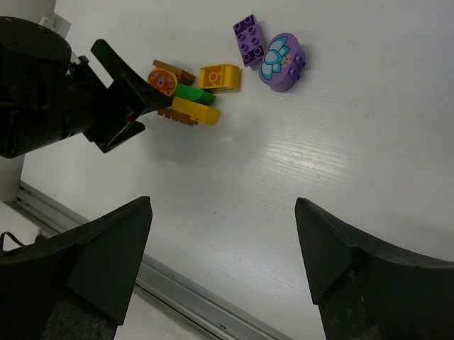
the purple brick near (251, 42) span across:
3 centimetres
